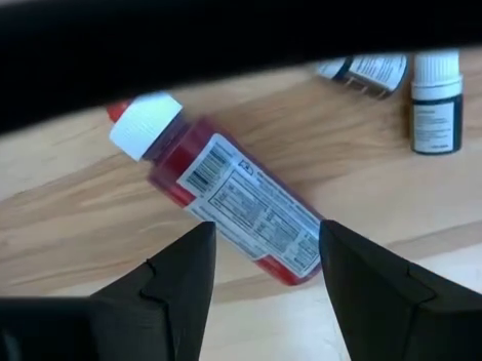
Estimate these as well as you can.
(1) Which one, up or down in the camera frame, makes the tool point straight at the white cap @ (154, 109)?
Solution: up
(2) From the fingertips, how far forward (along the gripper axis) is the red bottle @ (211, 177)? (Unit: centimeters)
Solution: 2.0
(3) Quick one: lateral offset from the jaws to the white cap @ (154, 109)? (Unit: centimeters) Count right as positive.
Solution: -4.2
(4) how far left right up down to get on the red bottle @ (211, 177)
(Unit: centimeters) Count right and down as positive.
Solution: [-2.1, -1.4]
(5) Teleop check — nudging the hand 4 centimetres forward, would it still be short of the white cap @ (154, 109)? Reply YES or NO.
Solution: NO
